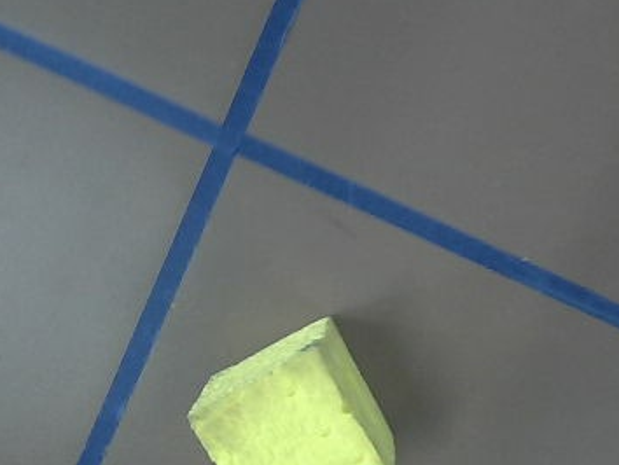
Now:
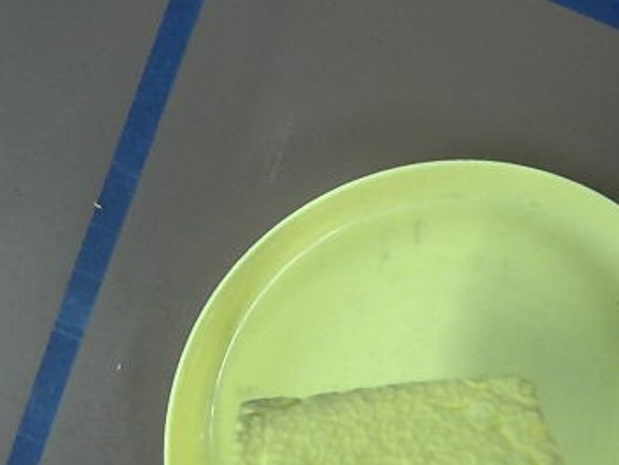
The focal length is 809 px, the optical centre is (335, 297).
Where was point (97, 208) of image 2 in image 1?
out of view
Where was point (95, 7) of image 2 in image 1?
out of view
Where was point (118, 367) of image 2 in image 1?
out of view
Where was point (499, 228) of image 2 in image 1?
out of view
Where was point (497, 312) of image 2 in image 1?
out of view
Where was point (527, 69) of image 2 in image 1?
out of view
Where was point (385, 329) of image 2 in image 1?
out of view
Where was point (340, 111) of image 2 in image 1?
out of view
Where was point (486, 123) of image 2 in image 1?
out of view
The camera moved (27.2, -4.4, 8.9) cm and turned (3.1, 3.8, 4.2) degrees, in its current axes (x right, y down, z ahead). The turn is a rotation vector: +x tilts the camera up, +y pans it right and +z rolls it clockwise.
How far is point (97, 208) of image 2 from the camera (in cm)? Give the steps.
Match in image 1: out of view, so can't triangulate
Depth by eye ~ 26.2 cm
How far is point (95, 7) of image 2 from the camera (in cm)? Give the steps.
Match in image 1: out of view, so can't triangulate
Depth by eye ~ 25.5 cm
